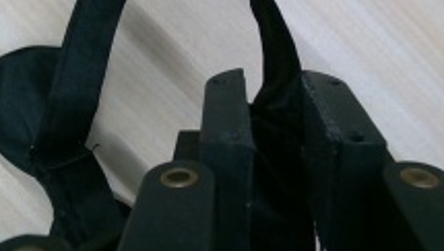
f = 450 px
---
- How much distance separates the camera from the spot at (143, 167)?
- It's roughly 6.8 in from the lens.
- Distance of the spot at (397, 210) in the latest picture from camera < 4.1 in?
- Yes.
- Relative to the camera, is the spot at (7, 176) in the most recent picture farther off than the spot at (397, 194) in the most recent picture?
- Yes.
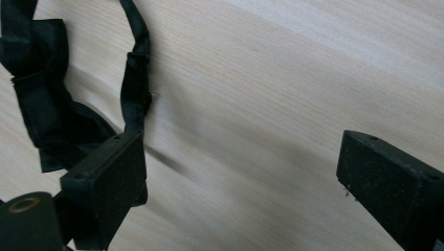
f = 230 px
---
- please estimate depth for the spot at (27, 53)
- It's roughly 4.9 in from the lens.
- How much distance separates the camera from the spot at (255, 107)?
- Roughly 5.3 in from the viewpoint.
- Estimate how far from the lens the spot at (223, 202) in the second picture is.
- Depth: 5.6 in.
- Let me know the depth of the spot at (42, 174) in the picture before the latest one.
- The spot at (42, 174) in the picture before the latest one sits about 5.9 in away.
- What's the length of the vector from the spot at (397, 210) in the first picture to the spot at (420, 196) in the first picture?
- I'd say 0.2 in.
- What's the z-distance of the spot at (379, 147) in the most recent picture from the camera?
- 3.0 in.
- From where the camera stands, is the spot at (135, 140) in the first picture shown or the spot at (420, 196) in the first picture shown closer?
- It looks like the spot at (420, 196) in the first picture shown is nearer.
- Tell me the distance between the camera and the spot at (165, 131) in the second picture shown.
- Somewhere near 5.7 in.
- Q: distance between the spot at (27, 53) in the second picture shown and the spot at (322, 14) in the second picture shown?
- Around 6.4 in.
